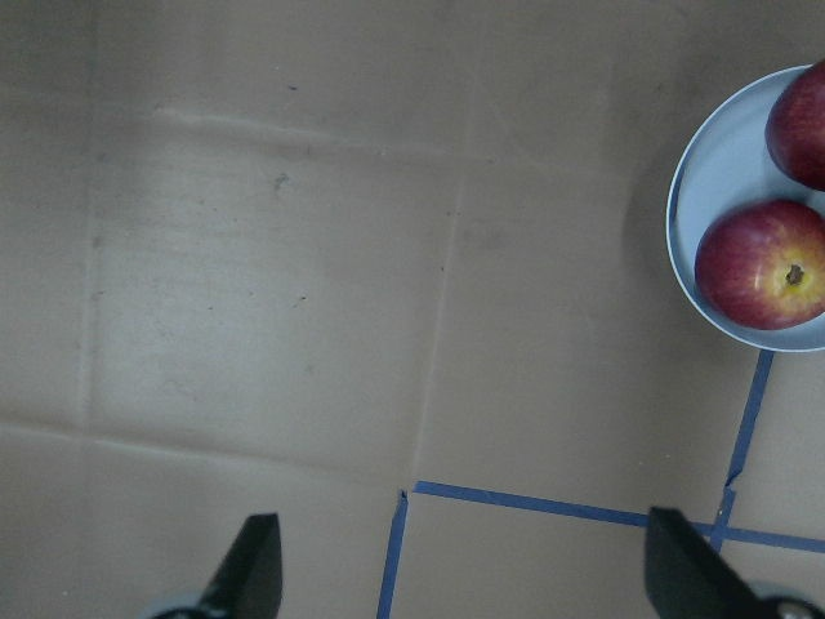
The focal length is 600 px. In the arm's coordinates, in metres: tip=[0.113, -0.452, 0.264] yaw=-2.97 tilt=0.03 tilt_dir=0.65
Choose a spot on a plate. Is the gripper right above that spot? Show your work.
Plate: at (726, 170)
Going straight down, the gripper lands at: (445, 347)
Gap right in the image ≈ 0.188 m
Gap up in the image ≈ 0.118 m
Image right, in the arm's axes = (cos(yaw), sin(yaw)) = (cos(-2.97), sin(-2.97)) = (-0.985, -0.171)
Image up, in the arm's axes = (-sin(yaw), cos(yaw)) = (0.171, -0.985)
Move = gap right * image right + gap up * image up = 0.188 * (-0.985, -0.171) + 0.118 * (0.171, -0.985) = (-0.165, -0.148) m
Target = tip + move = (0.113, -0.452) + (-0.165, -0.148) = (-0.052, -0.600) m
Distance to move = sqrt((-0.165)^2 + (-0.148)^2) = 0.222 m
Lined up (within 0.02 m)? 0.222 >= 0.02, so no
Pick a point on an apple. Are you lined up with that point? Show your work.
Apple: at (761, 257)
Going straight down, the gripper lands at: (445, 347)
Gap right in the image ≈ 0.181 m
Gap up in the image ≈ 0.063 m
Image right, in the arm's axes = (cos(yaw), sin(yaw)) = (cos(-2.97), sin(-2.97)) = (-0.985, -0.171)
Image up, in the arm's axes = (-sin(yaw), cos(yaw)) = (0.171, -0.985)
Move = gap right * image right + gap up * image up = 0.181 * (-0.985, -0.171) + 0.063 * (0.171, -0.985) = (-0.168, -0.093) m
Target = tip + move = (0.113, -0.452) + (-0.168, -0.093) = (-0.055, -0.545) m
Distance to move = sqrt((-0.168)^2 + (-0.093)^2) = 0.192 m
Lined up (within 0.02 m)? 0.192 >= 0.02, so no
